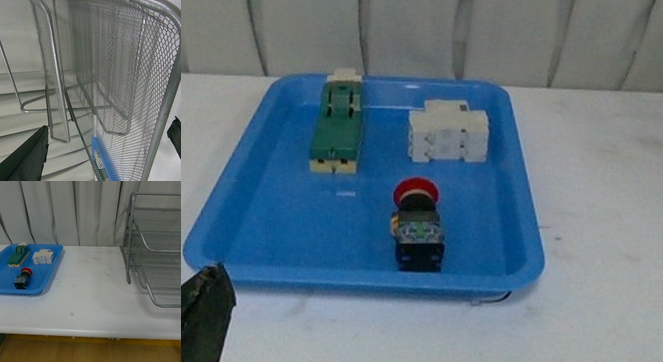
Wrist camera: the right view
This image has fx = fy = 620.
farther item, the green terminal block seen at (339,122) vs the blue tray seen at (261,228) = green terminal block
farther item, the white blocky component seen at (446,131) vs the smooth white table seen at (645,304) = white blocky component
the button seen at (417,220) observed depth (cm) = 47.2
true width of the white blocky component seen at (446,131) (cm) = 7.5
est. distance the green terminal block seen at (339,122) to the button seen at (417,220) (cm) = 17.2
